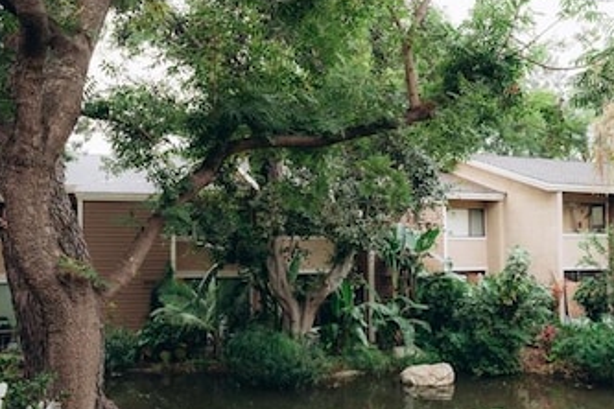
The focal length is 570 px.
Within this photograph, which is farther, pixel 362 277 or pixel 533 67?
pixel 362 277

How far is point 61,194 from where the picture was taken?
6.78m

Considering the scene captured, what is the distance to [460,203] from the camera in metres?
18.8

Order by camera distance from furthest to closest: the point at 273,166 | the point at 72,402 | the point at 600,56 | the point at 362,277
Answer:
the point at 362,277, the point at 273,166, the point at 600,56, the point at 72,402

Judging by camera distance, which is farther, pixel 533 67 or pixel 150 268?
pixel 150 268

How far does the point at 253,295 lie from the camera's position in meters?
13.7

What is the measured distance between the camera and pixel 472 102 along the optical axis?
17.9ft

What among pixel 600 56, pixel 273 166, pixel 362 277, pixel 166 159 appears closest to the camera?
pixel 600 56

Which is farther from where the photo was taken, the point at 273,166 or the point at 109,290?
the point at 273,166

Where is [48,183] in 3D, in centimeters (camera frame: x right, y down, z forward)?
(-192, -14, 432)

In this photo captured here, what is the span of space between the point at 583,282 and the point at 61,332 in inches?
583

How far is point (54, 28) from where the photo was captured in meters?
4.41

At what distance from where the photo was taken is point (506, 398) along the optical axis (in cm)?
1071

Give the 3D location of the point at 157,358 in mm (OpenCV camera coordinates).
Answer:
(-3437, 3572, 13001)

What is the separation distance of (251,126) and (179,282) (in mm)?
8832

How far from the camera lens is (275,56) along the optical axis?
5.71 metres

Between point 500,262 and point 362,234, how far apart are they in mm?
8909

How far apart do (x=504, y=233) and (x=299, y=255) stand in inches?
363

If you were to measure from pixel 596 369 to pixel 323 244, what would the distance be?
7.28m

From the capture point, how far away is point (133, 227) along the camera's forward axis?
14.4m

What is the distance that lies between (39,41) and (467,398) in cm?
953

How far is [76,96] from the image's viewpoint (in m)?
4.57

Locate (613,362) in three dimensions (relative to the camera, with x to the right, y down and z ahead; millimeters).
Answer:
(6280, 3252, 11488)
